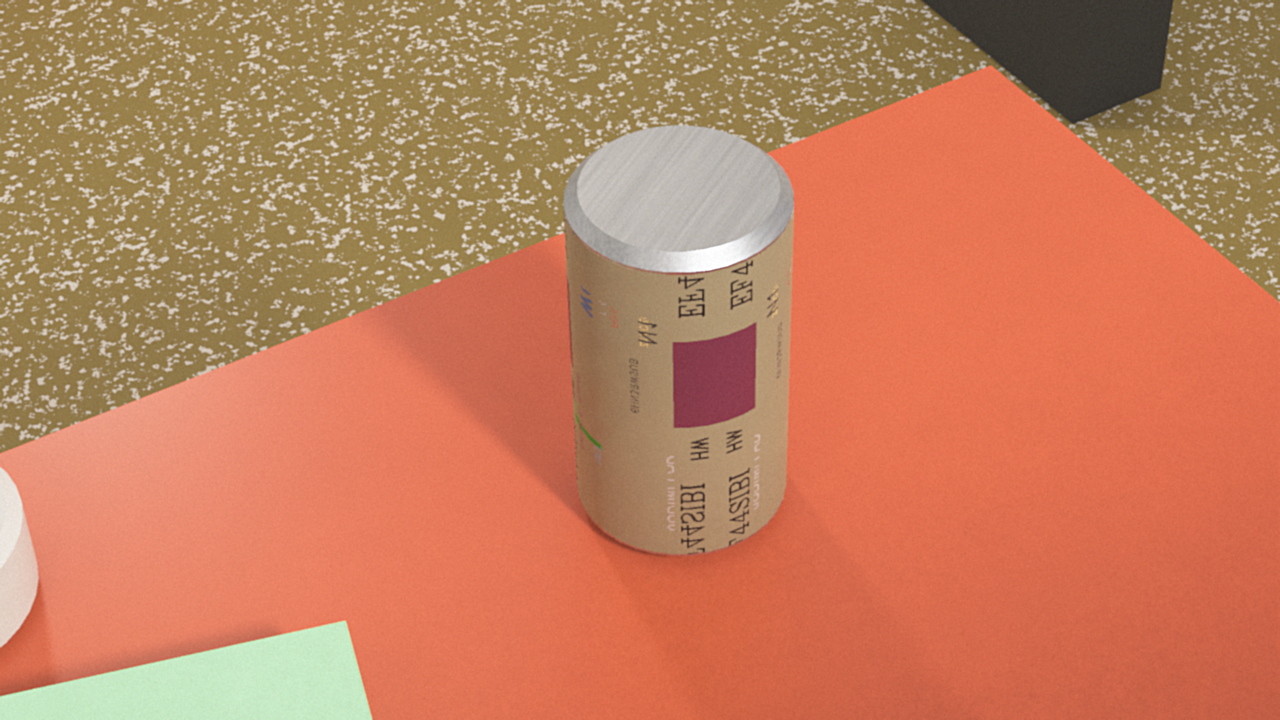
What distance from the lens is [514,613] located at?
778 mm

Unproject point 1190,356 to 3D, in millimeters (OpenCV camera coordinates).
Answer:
(183, -1, 857)

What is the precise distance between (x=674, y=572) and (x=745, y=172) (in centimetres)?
13.1

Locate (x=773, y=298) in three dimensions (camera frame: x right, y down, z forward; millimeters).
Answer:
(38, -18, 736)

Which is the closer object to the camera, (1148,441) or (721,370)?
(721,370)

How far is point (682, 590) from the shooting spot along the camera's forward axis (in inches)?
30.84

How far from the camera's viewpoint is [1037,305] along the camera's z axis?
34.56 inches

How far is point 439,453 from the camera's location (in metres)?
0.830

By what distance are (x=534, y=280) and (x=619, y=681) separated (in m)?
0.185

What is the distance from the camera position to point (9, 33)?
2.390 meters

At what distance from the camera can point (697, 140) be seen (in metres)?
0.749

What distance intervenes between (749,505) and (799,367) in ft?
0.284

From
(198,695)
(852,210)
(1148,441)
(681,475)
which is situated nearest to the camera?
(198,695)

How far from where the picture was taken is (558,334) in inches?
34.30

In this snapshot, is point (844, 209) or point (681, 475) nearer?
point (681, 475)

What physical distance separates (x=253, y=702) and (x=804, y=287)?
10.67 inches

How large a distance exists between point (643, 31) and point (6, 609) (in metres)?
1.666

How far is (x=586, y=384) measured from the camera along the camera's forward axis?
2.497 ft

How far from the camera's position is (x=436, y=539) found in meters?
0.801

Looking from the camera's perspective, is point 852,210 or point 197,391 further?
point 852,210

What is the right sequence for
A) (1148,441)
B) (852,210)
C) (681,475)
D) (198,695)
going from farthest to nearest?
(852,210), (1148,441), (681,475), (198,695)

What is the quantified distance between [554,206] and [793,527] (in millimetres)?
1401

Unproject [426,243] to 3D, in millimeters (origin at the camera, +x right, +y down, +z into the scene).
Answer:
(-179, -97, 2152)
